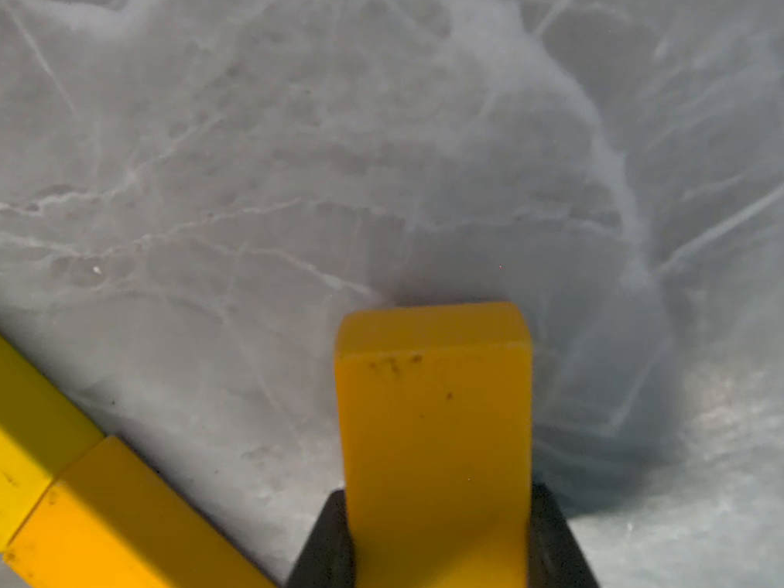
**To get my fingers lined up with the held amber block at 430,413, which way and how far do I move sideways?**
left 0.003 m

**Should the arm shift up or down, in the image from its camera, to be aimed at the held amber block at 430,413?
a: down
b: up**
b

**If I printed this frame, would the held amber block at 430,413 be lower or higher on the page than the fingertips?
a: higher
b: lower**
a

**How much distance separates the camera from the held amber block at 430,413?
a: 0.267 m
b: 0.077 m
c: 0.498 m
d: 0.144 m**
b

